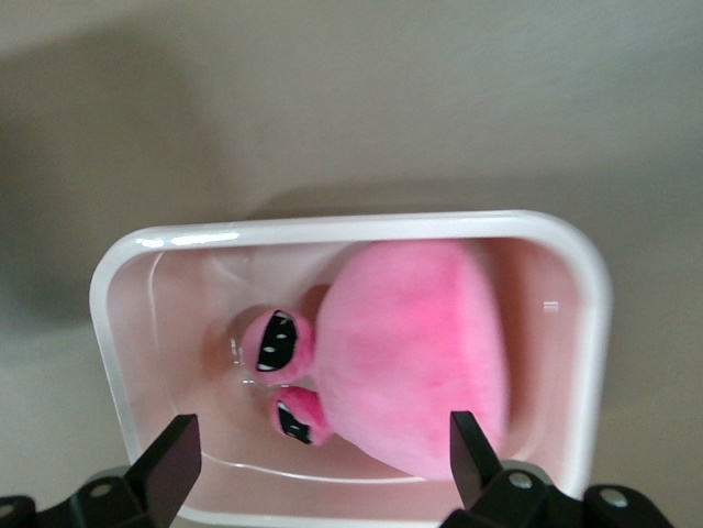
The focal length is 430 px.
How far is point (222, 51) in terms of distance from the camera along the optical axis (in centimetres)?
35.6

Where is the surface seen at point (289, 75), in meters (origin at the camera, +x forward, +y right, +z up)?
(0.357, -0.055, 0.161)

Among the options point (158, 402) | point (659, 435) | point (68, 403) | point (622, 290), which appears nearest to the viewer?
point (158, 402)

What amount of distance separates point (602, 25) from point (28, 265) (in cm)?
56.6

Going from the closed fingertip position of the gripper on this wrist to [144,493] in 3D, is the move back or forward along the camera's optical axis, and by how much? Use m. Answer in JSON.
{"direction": "back", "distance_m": 0.051}

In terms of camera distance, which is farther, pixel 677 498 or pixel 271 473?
pixel 677 498

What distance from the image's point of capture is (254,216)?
1.290ft

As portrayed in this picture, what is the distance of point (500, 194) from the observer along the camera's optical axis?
37.0cm

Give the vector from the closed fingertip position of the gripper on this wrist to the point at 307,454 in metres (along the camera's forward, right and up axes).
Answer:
(0.213, -0.031, -0.108)

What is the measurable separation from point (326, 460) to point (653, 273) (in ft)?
1.098

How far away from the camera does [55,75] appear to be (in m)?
0.373

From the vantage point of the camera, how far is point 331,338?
309 millimetres

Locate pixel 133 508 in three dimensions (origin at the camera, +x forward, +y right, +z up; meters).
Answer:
(0.095, -0.050, -0.055)

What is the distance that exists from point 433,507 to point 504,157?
287 mm

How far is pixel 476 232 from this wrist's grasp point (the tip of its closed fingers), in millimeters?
134

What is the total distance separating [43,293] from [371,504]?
0.385 meters

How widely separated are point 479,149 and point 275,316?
0.221 metres

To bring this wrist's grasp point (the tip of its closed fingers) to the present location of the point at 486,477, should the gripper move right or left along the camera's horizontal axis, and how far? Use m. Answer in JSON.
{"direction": "right", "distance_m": 0.046}

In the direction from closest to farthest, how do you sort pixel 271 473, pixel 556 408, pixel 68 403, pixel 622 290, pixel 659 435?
pixel 556 408 → pixel 271 473 → pixel 622 290 → pixel 659 435 → pixel 68 403

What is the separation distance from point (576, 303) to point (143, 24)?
1.298ft

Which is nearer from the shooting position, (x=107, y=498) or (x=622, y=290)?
(x=107, y=498)

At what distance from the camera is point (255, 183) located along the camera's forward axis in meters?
0.384

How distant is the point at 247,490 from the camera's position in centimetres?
34.3

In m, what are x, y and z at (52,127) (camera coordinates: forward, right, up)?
(0.387, -0.278, 0.127)

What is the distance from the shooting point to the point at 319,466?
0.364 meters

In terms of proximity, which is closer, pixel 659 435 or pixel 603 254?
pixel 603 254

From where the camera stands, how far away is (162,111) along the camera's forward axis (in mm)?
373
